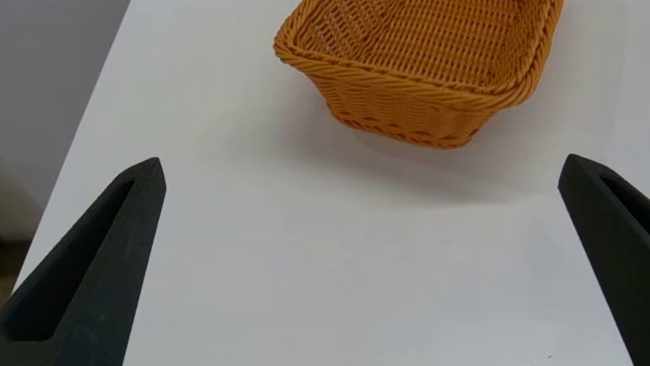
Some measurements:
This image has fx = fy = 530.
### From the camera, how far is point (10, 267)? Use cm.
127.4 centimetres

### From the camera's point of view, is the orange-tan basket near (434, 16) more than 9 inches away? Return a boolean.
true

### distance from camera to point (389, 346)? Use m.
0.332 metres

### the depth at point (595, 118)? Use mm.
443 millimetres

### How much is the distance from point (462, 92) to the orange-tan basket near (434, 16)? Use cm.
22.5 centimetres

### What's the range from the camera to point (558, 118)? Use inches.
17.6 inches

